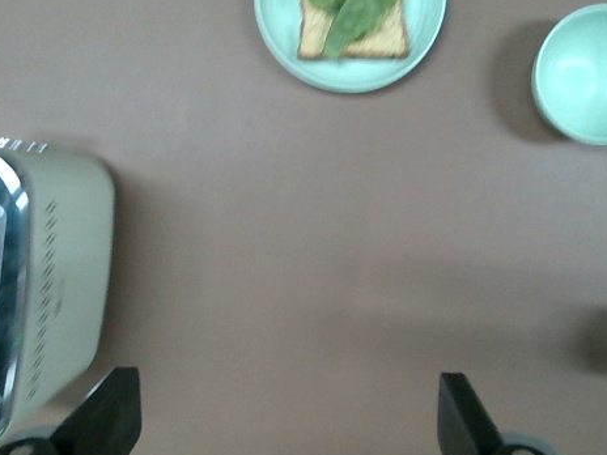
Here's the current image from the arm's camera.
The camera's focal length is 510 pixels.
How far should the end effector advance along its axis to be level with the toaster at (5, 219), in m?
0.228 m

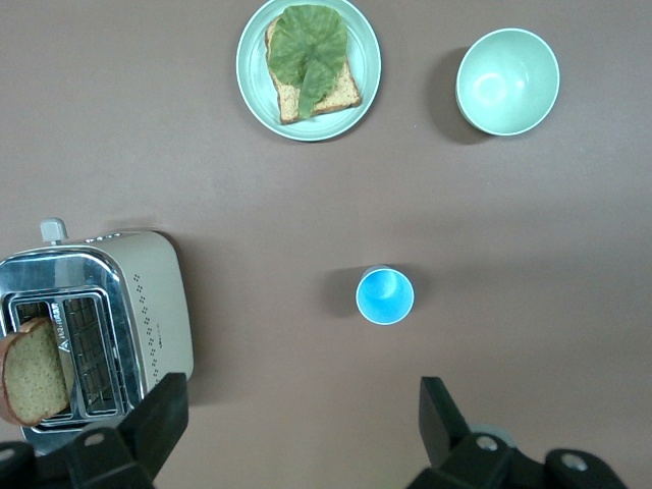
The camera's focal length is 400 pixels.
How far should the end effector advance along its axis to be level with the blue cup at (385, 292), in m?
0.436 m

